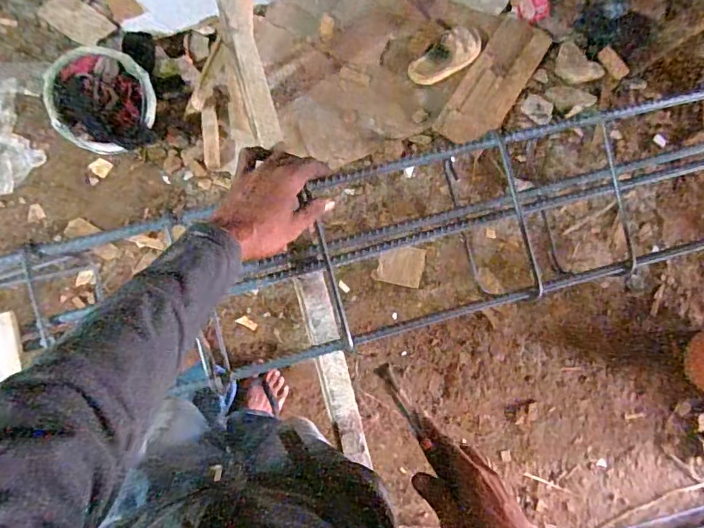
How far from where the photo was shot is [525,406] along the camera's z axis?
1.325 meters

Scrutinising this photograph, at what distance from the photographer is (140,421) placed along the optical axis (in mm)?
345

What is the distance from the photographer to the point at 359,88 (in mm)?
1418

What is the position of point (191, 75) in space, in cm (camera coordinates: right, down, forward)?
(-44.3, -51.6, 140.9)

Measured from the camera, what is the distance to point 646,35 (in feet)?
4.970

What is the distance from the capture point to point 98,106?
4.045 ft

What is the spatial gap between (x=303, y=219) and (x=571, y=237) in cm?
114.2

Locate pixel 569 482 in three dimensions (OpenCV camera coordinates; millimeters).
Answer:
(610, 613, 1307)

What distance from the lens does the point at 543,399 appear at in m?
1.332

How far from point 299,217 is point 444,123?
100.3 centimetres

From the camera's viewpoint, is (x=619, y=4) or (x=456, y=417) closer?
(x=456, y=417)

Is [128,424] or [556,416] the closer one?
[128,424]

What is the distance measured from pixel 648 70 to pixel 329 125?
1.008 metres

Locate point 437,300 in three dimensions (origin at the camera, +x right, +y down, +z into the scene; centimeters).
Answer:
(23.9, 10.4, 134.4)

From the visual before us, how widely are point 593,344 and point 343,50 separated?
1.096m

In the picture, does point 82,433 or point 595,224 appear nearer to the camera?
point 82,433

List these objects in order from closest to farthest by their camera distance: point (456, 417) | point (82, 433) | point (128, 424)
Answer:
point (82, 433) → point (128, 424) → point (456, 417)

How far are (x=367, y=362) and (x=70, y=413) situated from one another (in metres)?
1.060

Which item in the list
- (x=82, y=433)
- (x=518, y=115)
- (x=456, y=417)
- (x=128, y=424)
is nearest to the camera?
(x=82, y=433)

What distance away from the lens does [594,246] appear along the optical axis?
1.398m

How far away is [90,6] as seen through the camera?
1.397 m

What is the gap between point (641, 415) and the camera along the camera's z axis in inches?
52.53

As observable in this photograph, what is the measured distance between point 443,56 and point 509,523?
1347 mm
